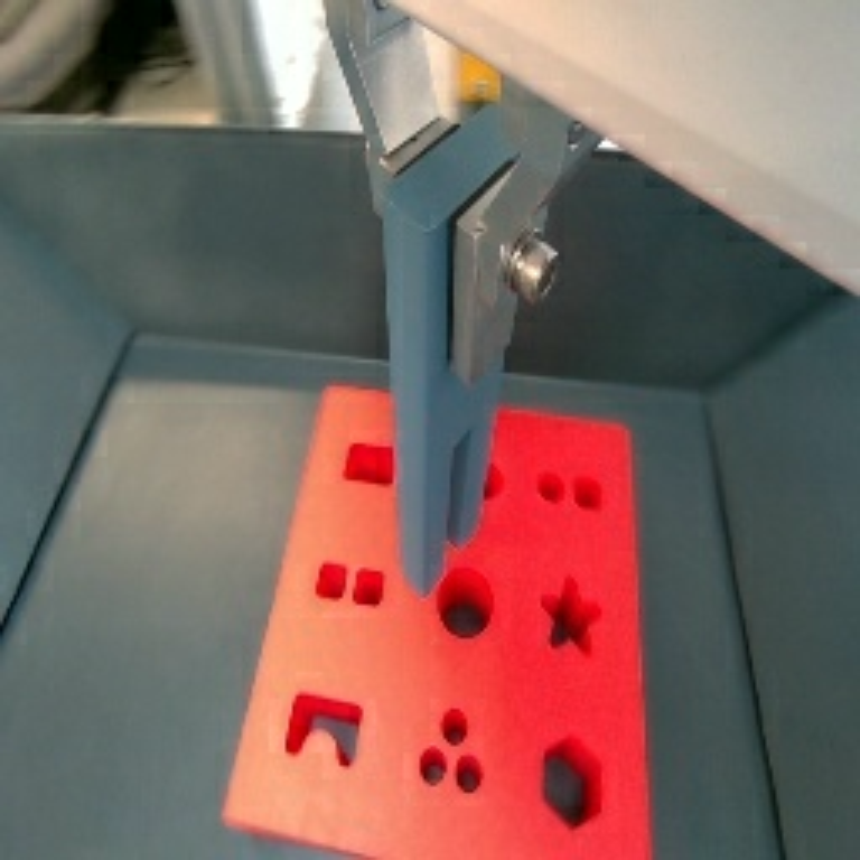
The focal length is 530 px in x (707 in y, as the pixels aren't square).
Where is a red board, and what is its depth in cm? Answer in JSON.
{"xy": [498, 713], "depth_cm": 30.4}
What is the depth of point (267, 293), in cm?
46.1
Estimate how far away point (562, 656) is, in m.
0.32
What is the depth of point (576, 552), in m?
0.34
